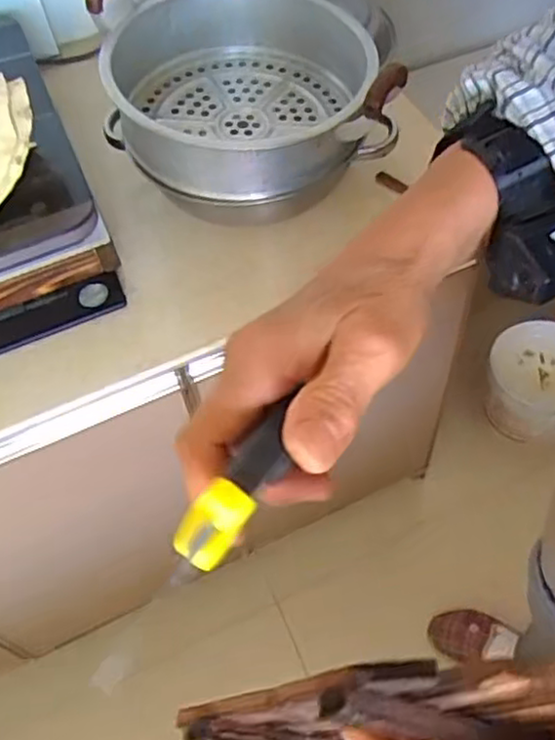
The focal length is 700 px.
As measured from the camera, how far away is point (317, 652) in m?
1.329

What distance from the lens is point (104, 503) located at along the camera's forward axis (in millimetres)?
958

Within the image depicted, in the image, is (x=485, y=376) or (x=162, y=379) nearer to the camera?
(x=162, y=379)

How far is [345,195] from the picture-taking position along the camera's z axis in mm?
824

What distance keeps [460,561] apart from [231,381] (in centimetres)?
117.9

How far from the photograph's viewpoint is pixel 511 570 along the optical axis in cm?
134.6

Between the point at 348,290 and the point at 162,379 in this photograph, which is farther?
the point at 162,379

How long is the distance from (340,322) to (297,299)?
0.029 meters

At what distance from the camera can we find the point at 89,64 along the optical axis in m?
1.029

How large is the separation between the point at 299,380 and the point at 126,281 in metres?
0.535

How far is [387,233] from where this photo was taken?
0.301 metres

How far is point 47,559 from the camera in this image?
99.8 centimetres

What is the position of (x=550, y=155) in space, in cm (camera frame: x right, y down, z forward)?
(13.0, -10.1, 31.8)

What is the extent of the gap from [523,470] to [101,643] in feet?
2.797

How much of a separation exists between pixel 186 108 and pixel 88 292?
0.835 ft

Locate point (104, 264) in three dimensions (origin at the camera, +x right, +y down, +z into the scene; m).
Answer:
(-0.189, -0.117, 0.763)

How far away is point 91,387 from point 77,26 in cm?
63.0

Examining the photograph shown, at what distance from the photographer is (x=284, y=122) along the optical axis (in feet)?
2.627

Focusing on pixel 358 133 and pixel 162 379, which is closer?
pixel 358 133

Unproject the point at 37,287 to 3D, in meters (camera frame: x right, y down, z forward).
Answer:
(-0.255, -0.089, 0.745)

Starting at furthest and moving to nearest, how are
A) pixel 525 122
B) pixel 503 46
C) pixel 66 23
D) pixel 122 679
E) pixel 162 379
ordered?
pixel 122 679 > pixel 66 23 > pixel 162 379 > pixel 503 46 > pixel 525 122

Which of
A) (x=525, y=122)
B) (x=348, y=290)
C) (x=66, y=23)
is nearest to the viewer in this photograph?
(x=348, y=290)

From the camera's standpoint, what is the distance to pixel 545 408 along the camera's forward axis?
133.1 centimetres
